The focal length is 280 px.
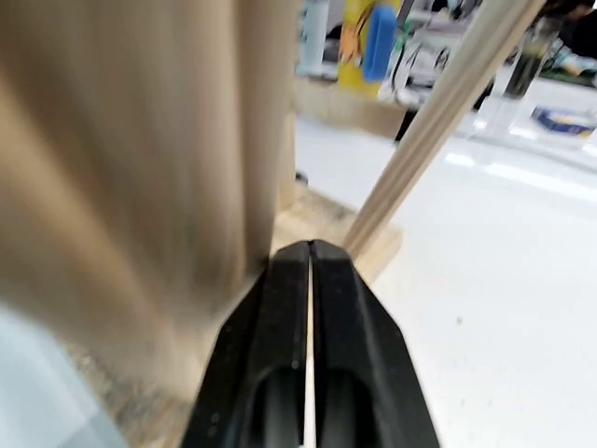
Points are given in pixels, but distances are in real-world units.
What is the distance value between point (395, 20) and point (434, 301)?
0.38 metres

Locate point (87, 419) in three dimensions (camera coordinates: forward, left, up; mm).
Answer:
(152, 117, -98)

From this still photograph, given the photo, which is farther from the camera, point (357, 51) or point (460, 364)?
point (357, 51)

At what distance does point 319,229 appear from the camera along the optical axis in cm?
25.4

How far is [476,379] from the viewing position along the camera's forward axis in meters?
0.19

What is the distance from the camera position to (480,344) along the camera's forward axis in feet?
0.68

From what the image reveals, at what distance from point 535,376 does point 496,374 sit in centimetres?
2.7

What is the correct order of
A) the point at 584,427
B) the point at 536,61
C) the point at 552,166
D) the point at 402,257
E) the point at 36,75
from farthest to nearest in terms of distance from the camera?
the point at 536,61 → the point at 552,166 → the point at 402,257 → the point at 584,427 → the point at 36,75

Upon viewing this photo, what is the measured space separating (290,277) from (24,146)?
0.208 ft

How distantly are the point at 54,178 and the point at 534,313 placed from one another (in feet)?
1.00

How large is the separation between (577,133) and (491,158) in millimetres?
263

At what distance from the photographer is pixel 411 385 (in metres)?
0.06

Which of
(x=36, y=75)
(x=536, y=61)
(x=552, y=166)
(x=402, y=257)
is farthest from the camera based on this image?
(x=536, y=61)

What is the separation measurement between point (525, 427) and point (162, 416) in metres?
0.21

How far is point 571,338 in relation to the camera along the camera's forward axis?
214 mm

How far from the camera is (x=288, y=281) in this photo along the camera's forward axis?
7.0cm

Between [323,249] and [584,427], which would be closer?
[323,249]

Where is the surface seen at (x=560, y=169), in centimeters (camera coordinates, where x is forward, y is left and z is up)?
(43.0, -39.3, 10.5)

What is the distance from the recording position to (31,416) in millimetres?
154

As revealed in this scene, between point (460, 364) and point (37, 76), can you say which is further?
point (460, 364)

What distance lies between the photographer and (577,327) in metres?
0.22

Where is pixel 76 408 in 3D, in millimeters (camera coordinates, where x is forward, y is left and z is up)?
(156, 126, -94)

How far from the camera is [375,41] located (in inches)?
16.43
